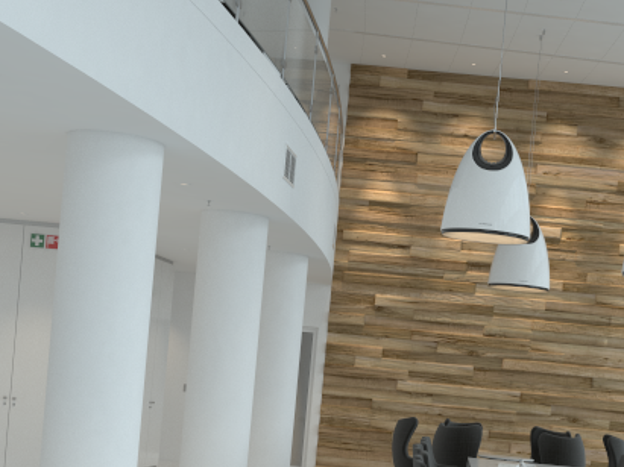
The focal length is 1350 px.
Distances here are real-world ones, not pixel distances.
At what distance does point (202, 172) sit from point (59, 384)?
2.32m

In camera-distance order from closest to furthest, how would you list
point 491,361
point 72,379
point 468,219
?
1. point 72,379
2. point 468,219
3. point 491,361

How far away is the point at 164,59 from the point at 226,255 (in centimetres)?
448

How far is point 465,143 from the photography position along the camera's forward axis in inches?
872

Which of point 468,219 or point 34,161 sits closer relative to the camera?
point 34,161

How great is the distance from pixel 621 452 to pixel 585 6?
601cm

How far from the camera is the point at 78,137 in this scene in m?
9.59

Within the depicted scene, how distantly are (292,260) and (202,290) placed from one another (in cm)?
387

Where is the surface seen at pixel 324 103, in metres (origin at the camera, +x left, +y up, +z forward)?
(-0.16, 1.45, 15.78)

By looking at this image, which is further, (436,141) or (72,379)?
(436,141)

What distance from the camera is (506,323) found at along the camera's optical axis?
2170 centimetres

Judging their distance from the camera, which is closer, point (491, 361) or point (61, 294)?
point (61, 294)

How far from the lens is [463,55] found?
2110 centimetres

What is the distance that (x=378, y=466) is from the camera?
2171 cm

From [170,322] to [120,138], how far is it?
519 inches

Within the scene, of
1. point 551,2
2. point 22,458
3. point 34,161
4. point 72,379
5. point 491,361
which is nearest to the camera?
point 72,379

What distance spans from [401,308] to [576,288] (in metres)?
2.85

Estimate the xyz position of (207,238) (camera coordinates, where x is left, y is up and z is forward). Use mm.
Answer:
(1001, -66, 13353)

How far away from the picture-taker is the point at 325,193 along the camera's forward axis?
16.3m

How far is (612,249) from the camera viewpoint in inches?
851

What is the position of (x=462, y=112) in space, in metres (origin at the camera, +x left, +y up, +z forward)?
(-2.44, 1.94, 22.19)

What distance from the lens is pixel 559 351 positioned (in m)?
21.6

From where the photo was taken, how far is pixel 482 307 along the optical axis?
21.8 metres
